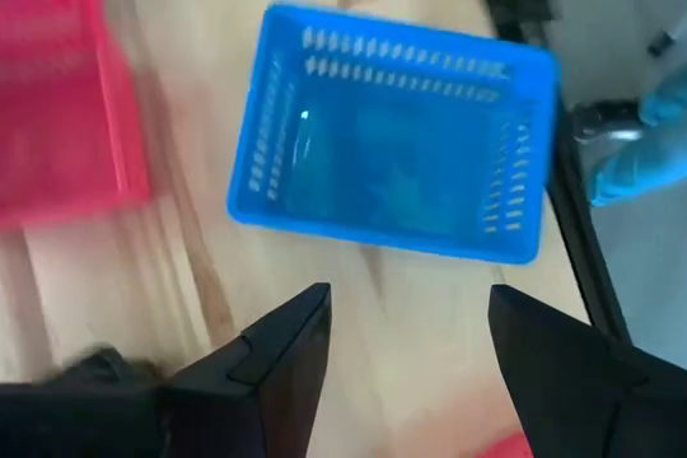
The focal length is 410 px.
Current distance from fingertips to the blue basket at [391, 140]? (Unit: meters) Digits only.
0.181
